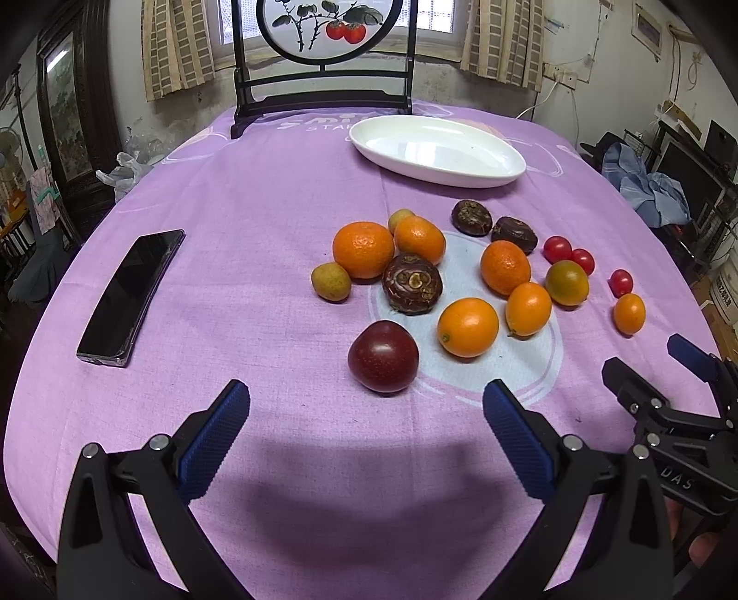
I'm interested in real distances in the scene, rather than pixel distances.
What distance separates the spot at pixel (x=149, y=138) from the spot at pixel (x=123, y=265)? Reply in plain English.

Approximately 137.7 centimetres.

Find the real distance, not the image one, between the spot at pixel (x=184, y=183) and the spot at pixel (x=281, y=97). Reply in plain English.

Roughly 30.8 centimetres in a straight line.

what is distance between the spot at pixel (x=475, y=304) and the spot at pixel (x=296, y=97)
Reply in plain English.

That's roughly 56.2 centimetres.

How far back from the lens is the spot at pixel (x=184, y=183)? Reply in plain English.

Estimated at 31.9 centimetres.

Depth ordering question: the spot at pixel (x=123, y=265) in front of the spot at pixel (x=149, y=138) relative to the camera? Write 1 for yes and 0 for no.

1

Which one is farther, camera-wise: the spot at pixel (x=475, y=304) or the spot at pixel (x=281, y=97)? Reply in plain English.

That's the spot at pixel (x=281, y=97).

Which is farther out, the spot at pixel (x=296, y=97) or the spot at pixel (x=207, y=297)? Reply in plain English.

I'd go with the spot at pixel (x=296, y=97).

